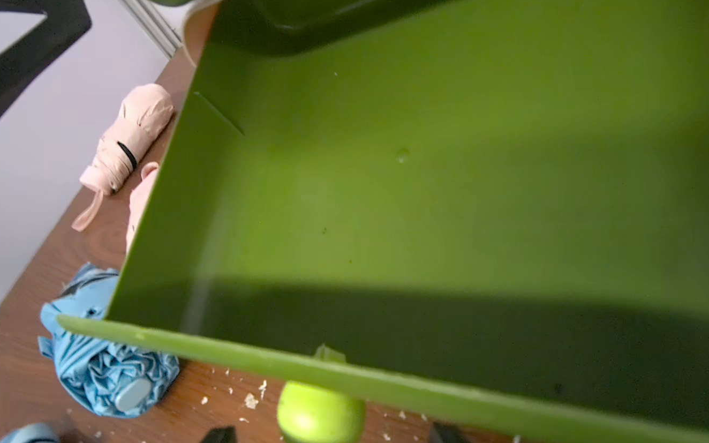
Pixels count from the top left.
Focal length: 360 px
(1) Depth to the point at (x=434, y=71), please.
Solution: 15.2 cm
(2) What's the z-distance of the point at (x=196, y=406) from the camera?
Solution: 22.5 cm
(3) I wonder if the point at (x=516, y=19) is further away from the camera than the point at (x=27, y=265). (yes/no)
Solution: No
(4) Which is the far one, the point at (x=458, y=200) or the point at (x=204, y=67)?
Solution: The point at (x=204, y=67)
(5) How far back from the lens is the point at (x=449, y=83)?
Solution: 14.7 cm
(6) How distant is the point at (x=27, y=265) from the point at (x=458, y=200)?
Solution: 62.0 cm
